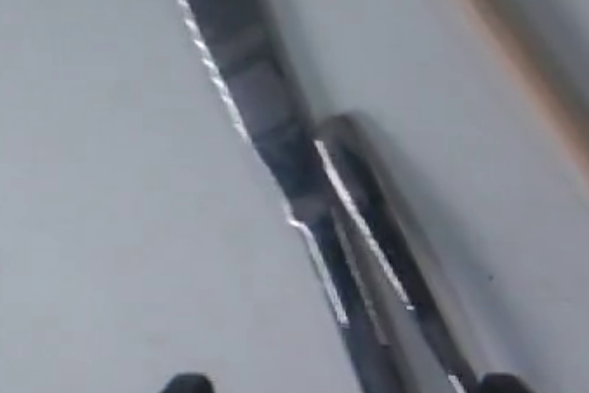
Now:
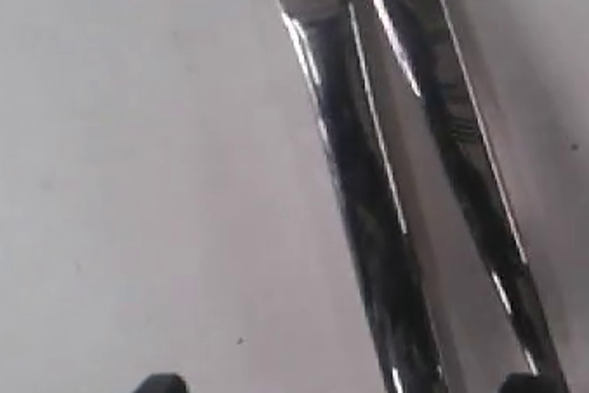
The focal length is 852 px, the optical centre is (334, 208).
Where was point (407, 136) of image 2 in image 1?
[380, 288]
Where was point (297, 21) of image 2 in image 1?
[302, 222]
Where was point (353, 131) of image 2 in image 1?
[345, 288]
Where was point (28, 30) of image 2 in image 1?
[135, 248]
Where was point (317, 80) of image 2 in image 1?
[319, 257]
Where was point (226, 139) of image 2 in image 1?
[264, 302]
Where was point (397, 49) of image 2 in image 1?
[366, 234]
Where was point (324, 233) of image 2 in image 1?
[334, 357]
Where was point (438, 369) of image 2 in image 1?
out of view
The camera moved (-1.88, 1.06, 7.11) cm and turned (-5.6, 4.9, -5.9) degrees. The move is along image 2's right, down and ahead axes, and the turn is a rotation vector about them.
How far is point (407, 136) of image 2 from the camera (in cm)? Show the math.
Same point in image 1: (380, 288)
Lens distortion: small
Without the rotation = (380, 288) rotated by (5.6, -4.9, 5.9) degrees = (303, 205)
Parallax in x = 303 - 407 = -104 px
Pixels from centre = 303 - 334 = -31 px
Depth = (focal length · move right - pixels from centre · move ahead) / parallax = (852 · (-1.88) - (-31) · 7.11) / (-104) = (-1601.76 - (-220.41)) / (-104) = -1381.35 / (-104) = 13.3 cm
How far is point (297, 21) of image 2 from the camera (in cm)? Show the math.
Same point in image 1: (302, 222)
Lens distortion: small
Without the rotation = (302, 222) rotated by (5.6, -4.9, 5.9) degrees = (231, 131)
Parallax in y = 131 - 21 = 110 px
Pixels from centre = 131 - 208 = -77 px
Depth = (focal length · move down - pixels from centre · move ahead) / parallax = (852 · 1.06 - (-77) · 7.11) / 110 = (903.12 - (-547.47)) / 110 = 1450.59 / 110 = 13.2 cm
